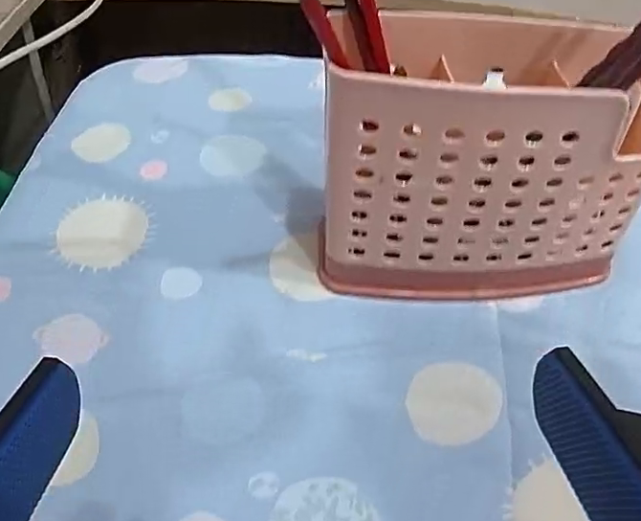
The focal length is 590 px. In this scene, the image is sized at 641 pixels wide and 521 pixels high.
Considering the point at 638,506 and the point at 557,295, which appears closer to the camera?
the point at 638,506

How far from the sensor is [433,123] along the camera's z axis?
245 mm

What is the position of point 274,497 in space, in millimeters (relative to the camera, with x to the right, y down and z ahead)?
(-21, 113, 263)

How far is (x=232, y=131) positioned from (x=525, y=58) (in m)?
0.23

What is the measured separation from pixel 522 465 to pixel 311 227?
19.4 centimetres

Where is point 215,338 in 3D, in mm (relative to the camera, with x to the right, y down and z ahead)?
(-57, 43, 318)

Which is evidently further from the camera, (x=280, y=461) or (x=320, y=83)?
(x=320, y=83)

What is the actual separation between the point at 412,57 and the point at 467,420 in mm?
188

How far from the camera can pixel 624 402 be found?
0.957 ft

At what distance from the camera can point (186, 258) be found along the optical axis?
35.3cm

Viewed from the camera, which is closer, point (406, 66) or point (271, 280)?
point (406, 66)

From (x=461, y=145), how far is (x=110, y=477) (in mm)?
230

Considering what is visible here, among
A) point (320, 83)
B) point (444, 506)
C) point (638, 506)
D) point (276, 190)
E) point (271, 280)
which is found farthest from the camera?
point (320, 83)

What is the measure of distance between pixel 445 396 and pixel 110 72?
395 millimetres

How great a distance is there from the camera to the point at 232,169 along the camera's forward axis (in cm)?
40.5

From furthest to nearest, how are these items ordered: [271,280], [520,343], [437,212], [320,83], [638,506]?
[320,83]
[271,280]
[520,343]
[437,212]
[638,506]

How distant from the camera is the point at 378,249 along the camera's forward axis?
31.5cm

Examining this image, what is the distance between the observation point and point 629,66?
22.4 centimetres

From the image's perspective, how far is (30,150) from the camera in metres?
0.65

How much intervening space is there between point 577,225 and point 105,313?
0.27 m

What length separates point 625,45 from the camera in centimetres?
22.3

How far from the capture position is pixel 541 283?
338 millimetres

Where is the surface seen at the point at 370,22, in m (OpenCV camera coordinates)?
(0.024, -0.111, 0.260)
